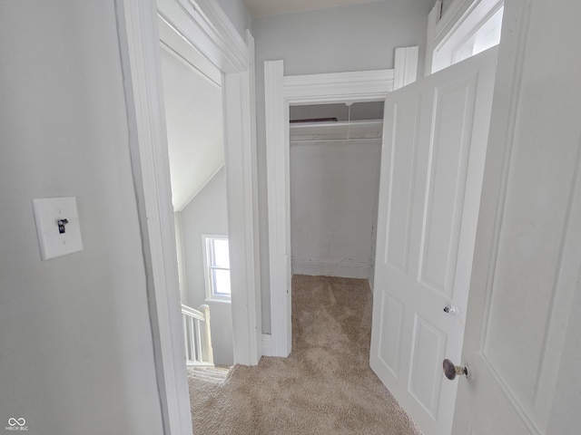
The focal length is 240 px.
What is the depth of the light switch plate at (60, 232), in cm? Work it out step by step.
Edge pixels: (53, 197), (62, 256)
Physical span: about 12.5 cm
Apparent span = sqrt((62 - 53)^2 + (256 - 197)^2) = 60 px
Depth = focal length * physical span / apparent span = 240 * 12.5 / 60 = 50.0 cm
